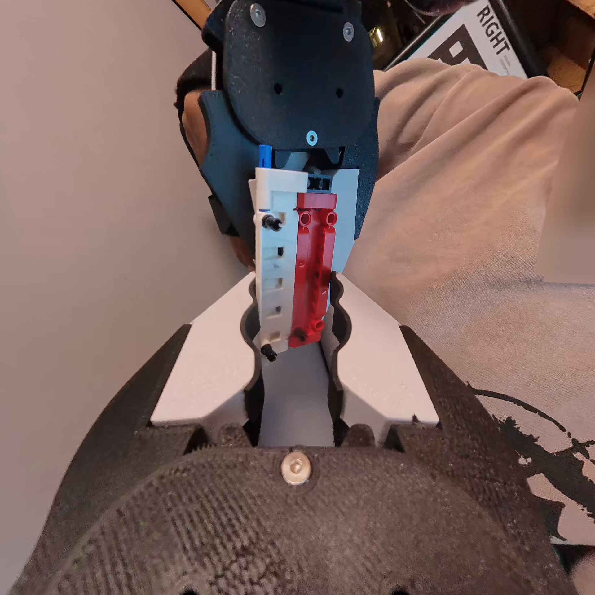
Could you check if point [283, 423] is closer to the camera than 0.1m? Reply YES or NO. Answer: NO
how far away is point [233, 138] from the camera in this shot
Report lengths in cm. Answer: It's 10.3cm away.
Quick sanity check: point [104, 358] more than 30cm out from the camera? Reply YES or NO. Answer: NO
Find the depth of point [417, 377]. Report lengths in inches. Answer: Around 2.9in.
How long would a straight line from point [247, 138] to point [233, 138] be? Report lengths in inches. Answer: 0.2in
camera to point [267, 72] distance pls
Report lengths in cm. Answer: I'd estimate 9.6cm.
